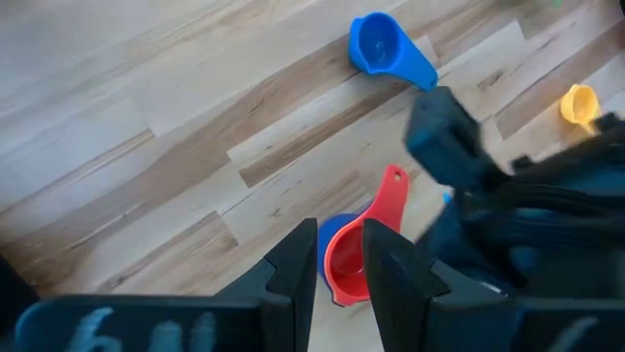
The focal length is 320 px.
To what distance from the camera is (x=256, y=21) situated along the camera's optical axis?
1.060 ft

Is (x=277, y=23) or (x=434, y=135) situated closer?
(x=434, y=135)

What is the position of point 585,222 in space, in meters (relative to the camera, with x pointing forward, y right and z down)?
(0.137, 0.119, 0.019)

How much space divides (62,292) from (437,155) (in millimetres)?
339

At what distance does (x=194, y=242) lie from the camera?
1.044 ft

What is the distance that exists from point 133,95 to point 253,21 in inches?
5.45

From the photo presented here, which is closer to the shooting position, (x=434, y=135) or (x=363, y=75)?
(x=434, y=135)

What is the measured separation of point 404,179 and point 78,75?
324mm

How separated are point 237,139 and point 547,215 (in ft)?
0.872

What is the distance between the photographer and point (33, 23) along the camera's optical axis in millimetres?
267

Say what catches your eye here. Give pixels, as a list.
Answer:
- red cup [356,245]

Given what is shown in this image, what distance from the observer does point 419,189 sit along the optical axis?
39.6 cm

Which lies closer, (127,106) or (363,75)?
(127,106)

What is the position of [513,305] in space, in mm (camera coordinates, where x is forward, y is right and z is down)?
(38, 24, 15)

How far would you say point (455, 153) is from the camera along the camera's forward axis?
0.463 ft

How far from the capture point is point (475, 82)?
41.3cm

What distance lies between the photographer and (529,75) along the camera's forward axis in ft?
1.446

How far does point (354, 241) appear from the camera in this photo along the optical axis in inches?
12.57
